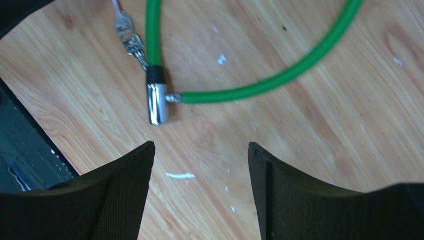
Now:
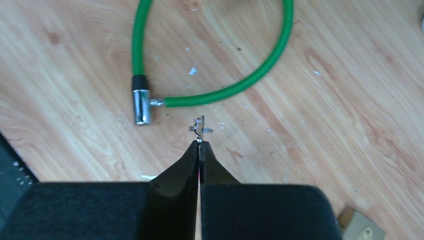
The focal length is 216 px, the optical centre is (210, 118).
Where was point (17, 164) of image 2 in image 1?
[54, 152]
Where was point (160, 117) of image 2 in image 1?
[183, 114]
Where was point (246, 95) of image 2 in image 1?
[287, 90]
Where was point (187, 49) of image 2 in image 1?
[216, 30]
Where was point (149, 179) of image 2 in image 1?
[173, 178]
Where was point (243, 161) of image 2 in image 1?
hidden
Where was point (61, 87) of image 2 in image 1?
[81, 77]
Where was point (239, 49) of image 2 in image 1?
[284, 28]
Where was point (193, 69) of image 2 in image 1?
[223, 57]
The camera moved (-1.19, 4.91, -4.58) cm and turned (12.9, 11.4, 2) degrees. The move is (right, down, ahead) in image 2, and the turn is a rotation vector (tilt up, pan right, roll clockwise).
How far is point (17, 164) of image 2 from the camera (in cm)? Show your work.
Same point in image 1: (54, 152)
Lens distortion: small
Without the rotation = (54, 152) rotated by (-12.9, -11.4, -2) degrees = (-38, 226)
Parallax in y = 226 − 164 = 62 px
Pixels from centre = 226 − 118 = 108 px
Depth = (focal length × move down − pixels from centre × move ahead) ÷ parallax = (216 × 4.91 − 108 × (-4.58)) ÷ 62 = (1060.56 − (-494.64)) ÷ 62 = 1555.2 ÷ 62 = 25.1 cm
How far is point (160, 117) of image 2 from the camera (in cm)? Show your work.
Same point in image 1: (183, 114)
Lens distortion: small
Without the rotation = (183, 114) rotated by (-12.9, -11.4, -2) degrees = (137, 166)
Parallax in y = 166 − 117 = 49 px
Pixels from centre = 166 − 118 = 48 px
Depth = (focal length × move down − pixels from centre × move ahead) ÷ parallax = (216 × 4.91 − 48 × (-4.58)) ÷ 49 = (1060.56 − (-219.84)) ÷ 49 = 1280.4 ÷ 49 = 26.1 cm
